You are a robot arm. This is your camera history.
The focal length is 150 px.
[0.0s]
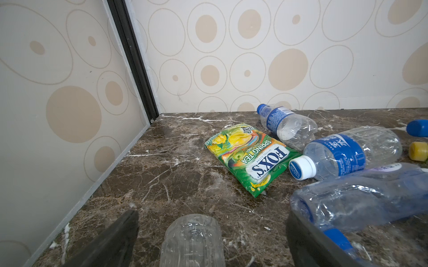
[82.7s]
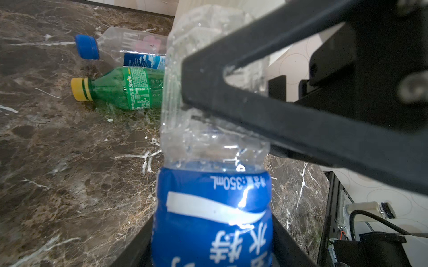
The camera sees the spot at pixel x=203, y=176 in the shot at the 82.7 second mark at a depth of 0.056 m.
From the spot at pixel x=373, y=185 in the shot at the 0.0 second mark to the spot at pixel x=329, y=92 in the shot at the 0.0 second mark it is 0.356 m.
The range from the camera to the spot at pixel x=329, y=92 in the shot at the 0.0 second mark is 0.442 m.
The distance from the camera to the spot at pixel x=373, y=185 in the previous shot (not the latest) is 0.172 m.
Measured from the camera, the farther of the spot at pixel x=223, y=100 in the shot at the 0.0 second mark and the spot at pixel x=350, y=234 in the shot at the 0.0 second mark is the spot at pixel x=223, y=100 in the shot at the 0.0 second mark.
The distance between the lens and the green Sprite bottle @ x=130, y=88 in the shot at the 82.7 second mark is 0.214 m.
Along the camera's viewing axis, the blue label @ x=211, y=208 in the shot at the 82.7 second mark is 0.053 m out.
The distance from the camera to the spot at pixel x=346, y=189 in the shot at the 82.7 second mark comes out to 0.606 m.
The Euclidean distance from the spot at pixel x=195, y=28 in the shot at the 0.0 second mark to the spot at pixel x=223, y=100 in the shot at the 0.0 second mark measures 0.204 m.
